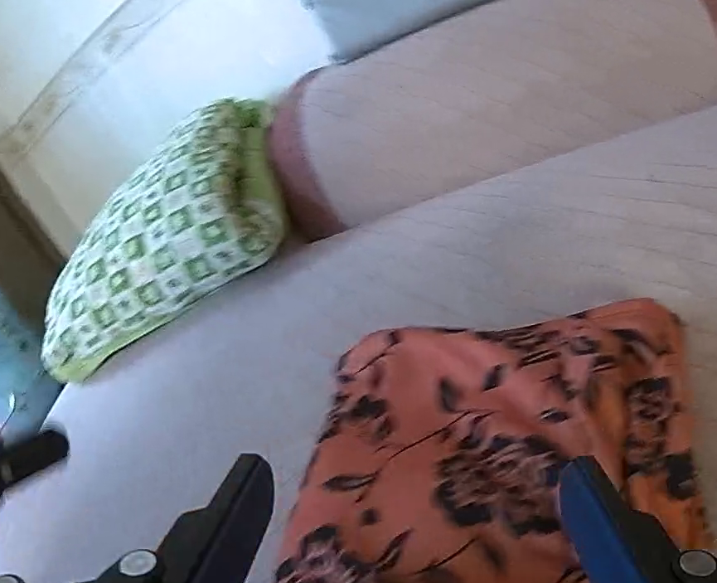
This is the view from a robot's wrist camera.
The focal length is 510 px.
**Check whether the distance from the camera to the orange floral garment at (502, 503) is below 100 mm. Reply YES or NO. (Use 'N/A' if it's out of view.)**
NO

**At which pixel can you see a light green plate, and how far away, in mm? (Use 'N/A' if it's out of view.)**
N/A

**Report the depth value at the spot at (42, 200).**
1333 mm

